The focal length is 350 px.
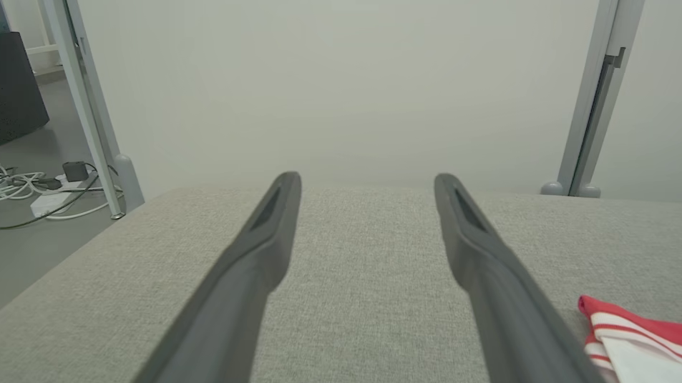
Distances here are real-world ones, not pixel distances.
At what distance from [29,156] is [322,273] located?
175.0 cm

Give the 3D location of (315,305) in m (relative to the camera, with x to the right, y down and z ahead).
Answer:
(-0.018, 0.083, 0.270)

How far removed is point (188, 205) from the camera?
1.459 feet

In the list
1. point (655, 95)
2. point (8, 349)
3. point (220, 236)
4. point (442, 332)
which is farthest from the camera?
point (655, 95)

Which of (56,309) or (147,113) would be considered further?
(147,113)

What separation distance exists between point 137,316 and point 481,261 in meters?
0.283

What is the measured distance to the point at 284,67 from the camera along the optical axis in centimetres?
68.5

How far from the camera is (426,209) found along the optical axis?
0.384 m

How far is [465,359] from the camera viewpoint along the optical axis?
0.220m

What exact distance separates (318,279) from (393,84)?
46.4 centimetres

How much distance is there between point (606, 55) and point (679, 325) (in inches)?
20.68

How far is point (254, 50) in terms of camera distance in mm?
683

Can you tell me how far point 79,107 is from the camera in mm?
963

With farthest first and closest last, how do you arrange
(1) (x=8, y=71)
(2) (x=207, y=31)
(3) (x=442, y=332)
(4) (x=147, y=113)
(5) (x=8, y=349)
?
1. (1) (x=8, y=71)
2. (4) (x=147, y=113)
3. (2) (x=207, y=31)
4. (5) (x=8, y=349)
5. (3) (x=442, y=332)

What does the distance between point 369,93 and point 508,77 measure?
0.259 metres

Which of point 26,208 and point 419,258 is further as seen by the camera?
point 26,208

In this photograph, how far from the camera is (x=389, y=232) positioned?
13.60 inches

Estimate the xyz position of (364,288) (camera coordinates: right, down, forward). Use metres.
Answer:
(0.019, 0.075, 0.280)

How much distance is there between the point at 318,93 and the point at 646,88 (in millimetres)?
601

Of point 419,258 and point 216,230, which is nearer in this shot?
point 419,258

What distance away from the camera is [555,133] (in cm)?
61.7

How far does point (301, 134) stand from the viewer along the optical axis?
0.751 m

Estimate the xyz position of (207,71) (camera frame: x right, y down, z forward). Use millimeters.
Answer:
(-275, -249, 732)
